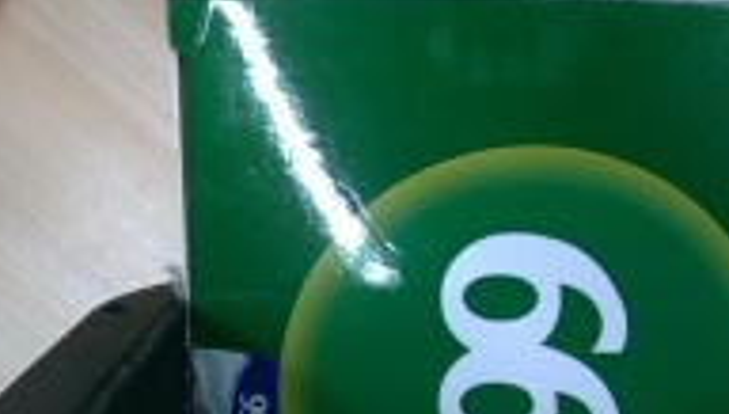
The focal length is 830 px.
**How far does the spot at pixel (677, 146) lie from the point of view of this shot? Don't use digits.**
eight centimetres

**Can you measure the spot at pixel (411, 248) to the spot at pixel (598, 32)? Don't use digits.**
three centimetres

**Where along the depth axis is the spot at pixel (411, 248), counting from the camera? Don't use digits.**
nine centimetres

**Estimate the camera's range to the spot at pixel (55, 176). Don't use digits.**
twenty-four centimetres

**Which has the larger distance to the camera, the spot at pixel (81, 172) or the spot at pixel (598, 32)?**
the spot at pixel (81, 172)

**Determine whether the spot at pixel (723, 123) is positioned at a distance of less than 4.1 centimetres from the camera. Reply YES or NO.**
NO

